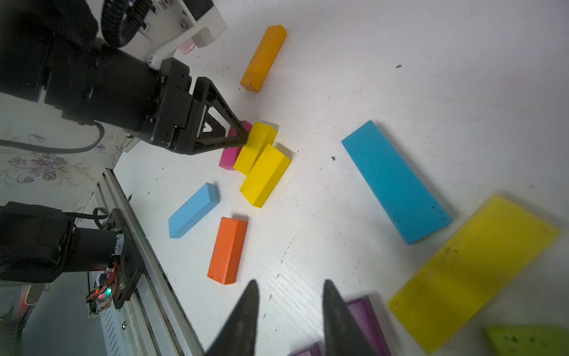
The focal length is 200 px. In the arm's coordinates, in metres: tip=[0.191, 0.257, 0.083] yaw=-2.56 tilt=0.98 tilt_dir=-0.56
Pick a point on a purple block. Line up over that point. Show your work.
Purple block: pixel (360, 307)
Spot straight below the gripper: (339, 281)
Error right in the image ≈ 0.018 m
Error up in the image ≈ -0.013 m
Image right, in the arm's axes = (cos(yaw), sin(yaw)) = (cos(-2.56), sin(-2.56)) = (-0.836, -0.549)
Image up, in the arm's axes = (-sin(yaw), cos(yaw)) = (0.549, -0.836)
Move = error right × image right + error up × image up = 0.018 × (-0.836, -0.549) + (-0.013) × (0.549, -0.836) = (-0.022, 0.001) m
Target = tip + move = (0.191, 0.257) + (-0.022, 0.001) = (0.169, 0.258) m
Distance to move = √((-0.022)² + 0.001²) = 0.022 m
Lined up before moving (within 0.02 m)? 0.022 ≥ 0.02, so no
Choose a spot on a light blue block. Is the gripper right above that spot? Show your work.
Light blue block: pixel (418, 215)
Spot straight below the gripper: (339, 281)
Error right in the image ≈ 0.061 m
Error up in the image ≈ 0.040 m
Image right, in the arm's axes = (cos(yaw), sin(yaw)) = (cos(-2.56), sin(-2.56)) = (-0.836, -0.549)
Image up, in the arm's axes = (-sin(yaw), cos(yaw)) = (0.549, -0.836)
Move = error right × image right + error up × image up = 0.061 × (-0.836, -0.549) + 0.040 × (0.549, -0.836) = (-0.029, -0.067) m
Target = tip + move = (0.191, 0.257) + (-0.029, -0.067) = (0.162, 0.190) m
Distance to move = √((-0.029)² + (-0.067)²) = 0.073 m
Lined up (within 0.02 m)? 0.073 ≥ 0.02, so no
